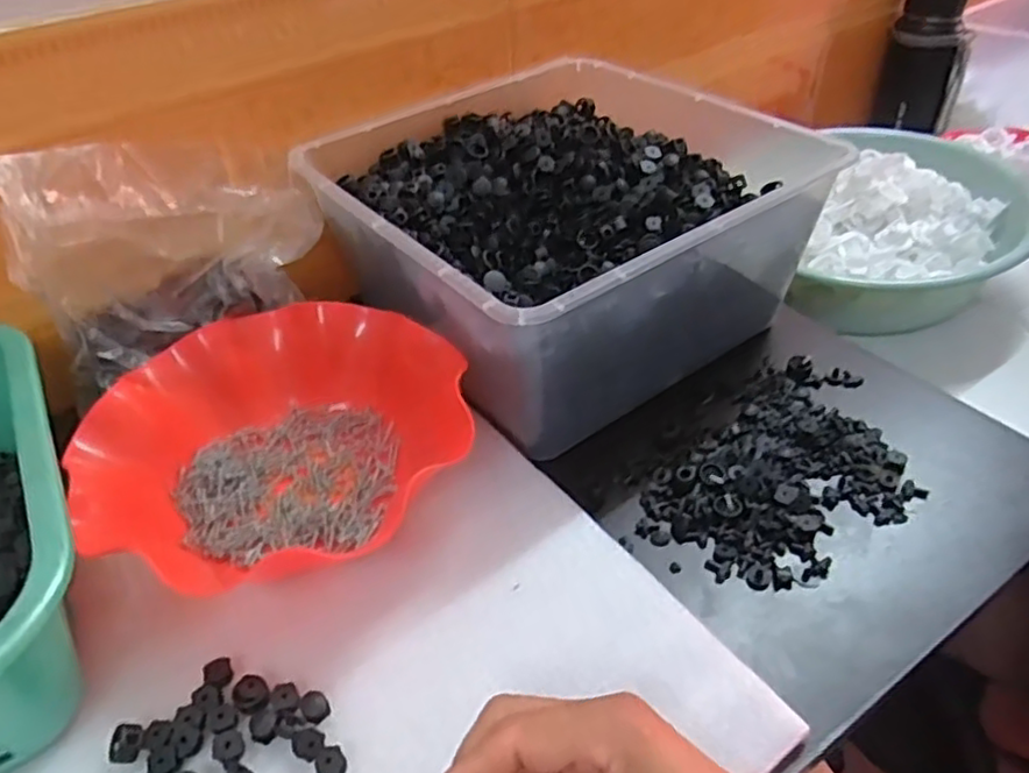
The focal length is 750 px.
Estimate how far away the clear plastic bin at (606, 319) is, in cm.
56.8
